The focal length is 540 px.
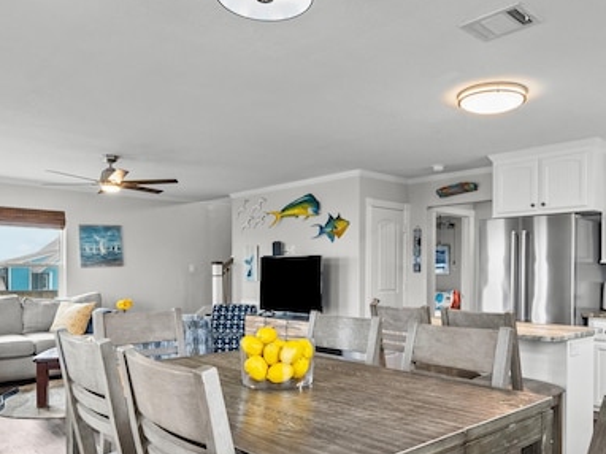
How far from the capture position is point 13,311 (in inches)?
255

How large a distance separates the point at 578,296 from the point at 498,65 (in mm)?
2360

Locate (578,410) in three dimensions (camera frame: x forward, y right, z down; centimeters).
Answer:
(271, 145, 96)

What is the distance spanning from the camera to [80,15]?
8.58ft

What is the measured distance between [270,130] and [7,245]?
4407 mm

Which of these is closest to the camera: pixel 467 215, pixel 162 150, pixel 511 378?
pixel 511 378

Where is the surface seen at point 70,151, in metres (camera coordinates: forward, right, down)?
(5.35, -2.19, -0.69)

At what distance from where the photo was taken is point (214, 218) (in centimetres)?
926

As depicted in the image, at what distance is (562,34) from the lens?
8.77 feet

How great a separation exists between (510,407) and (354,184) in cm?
487

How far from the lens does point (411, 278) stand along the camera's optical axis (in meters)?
6.54

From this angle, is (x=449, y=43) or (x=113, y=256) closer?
(x=449, y=43)

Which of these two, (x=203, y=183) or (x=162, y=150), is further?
(x=203, y=183)

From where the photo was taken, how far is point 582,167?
15.1 feet

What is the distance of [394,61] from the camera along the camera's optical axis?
3.06m

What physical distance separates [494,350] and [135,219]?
7.12 meters

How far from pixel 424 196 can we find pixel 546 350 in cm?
395

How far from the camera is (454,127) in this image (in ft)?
14.3

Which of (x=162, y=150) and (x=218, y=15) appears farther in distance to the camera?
(x=162, y=150)

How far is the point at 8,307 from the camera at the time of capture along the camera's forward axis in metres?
6.47

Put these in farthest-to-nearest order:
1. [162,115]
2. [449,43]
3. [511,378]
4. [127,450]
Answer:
1. [162,115]
2. [449,43]
3. [511,378]
4. [127,450]

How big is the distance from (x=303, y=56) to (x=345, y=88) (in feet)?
1.83

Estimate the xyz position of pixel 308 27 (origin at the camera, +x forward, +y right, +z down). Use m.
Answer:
(2.68, 0.03, -0.93)
